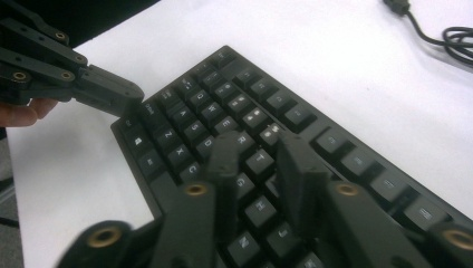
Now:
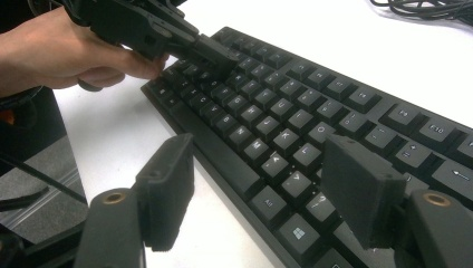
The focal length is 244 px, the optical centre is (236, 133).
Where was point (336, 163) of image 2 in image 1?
on the gripper
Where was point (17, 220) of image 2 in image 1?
out of view
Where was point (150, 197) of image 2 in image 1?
on the gripper
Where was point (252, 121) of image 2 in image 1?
[261, 226]
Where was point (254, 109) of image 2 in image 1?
[265, 206]
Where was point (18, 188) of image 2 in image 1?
out of view
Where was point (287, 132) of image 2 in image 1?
[313, 261]
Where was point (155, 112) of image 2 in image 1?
[129, 162]
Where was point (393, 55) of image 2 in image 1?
[451, 124]
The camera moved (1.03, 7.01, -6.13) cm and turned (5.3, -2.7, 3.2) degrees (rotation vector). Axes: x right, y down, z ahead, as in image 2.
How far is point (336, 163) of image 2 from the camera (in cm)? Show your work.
Same point in image 1: it moves with the camera, so can't triangulate
Depth by eye: about 8.8 cm
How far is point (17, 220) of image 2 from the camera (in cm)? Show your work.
Same point in image 1: out of view, so can't triangulate
Depth by eye: about 109.6 cm
